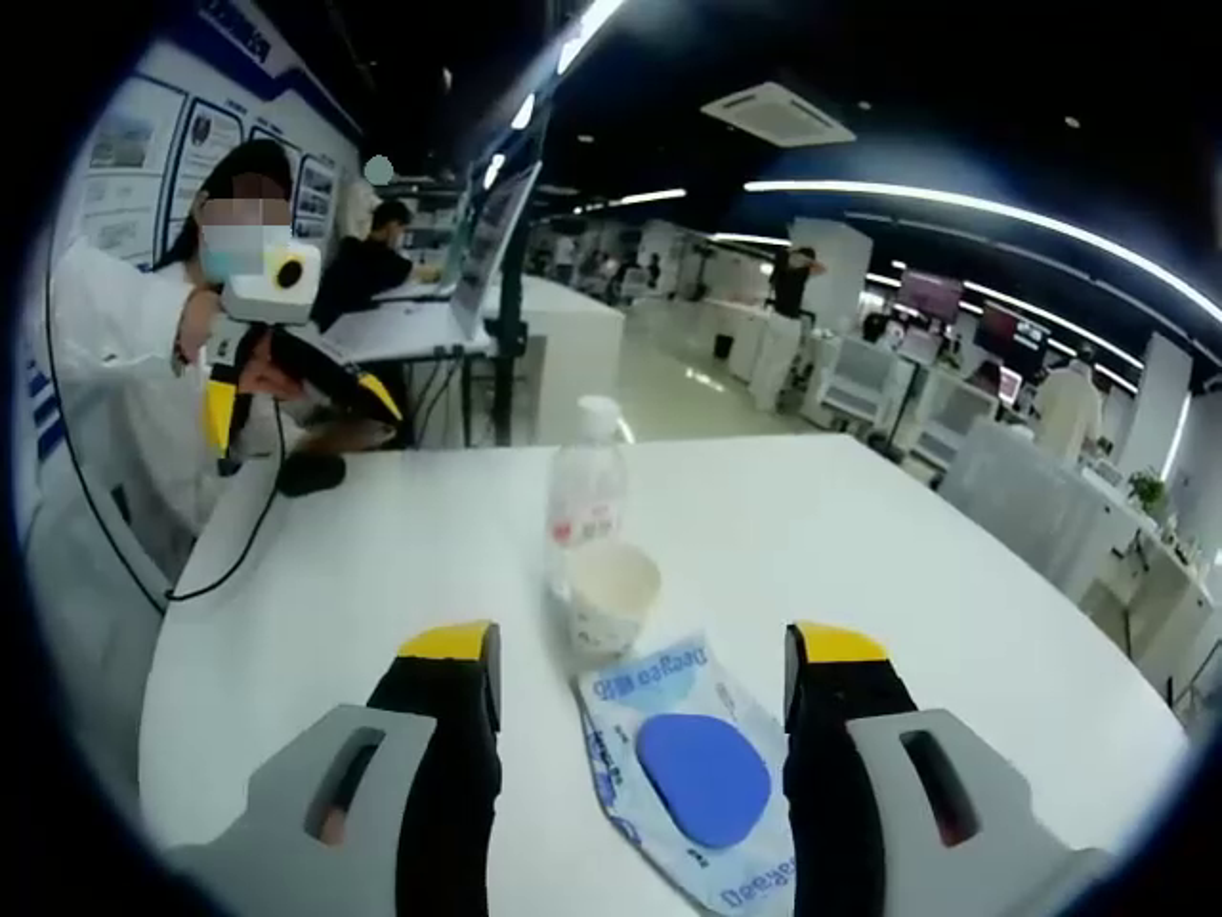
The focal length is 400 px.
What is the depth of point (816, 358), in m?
3.21
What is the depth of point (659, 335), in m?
5.06
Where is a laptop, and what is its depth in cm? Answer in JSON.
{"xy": [405, 329], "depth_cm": 53.1}
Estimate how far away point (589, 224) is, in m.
4.84
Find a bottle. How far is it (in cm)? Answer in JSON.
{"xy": [587, 491], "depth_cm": 28.5}
